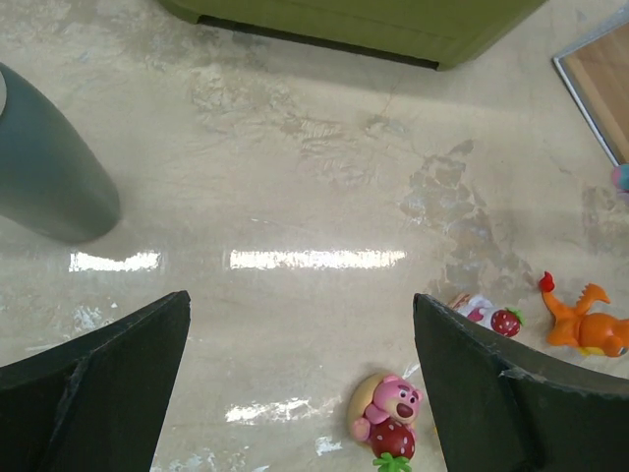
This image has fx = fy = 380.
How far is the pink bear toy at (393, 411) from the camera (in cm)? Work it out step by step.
True size ≈ 3.6 cm
Edges: (368, 406), (416, 416)
Apparent size = √((416 − 368)² + (416 − 406)²) = 49 px
Distance from the camera = focal length × true size ÷ apparent size = 380 × 3.6 ÷ 49 = 27.9 cm
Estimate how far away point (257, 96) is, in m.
0.335
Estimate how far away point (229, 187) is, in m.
0.314
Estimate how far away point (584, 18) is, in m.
0.481
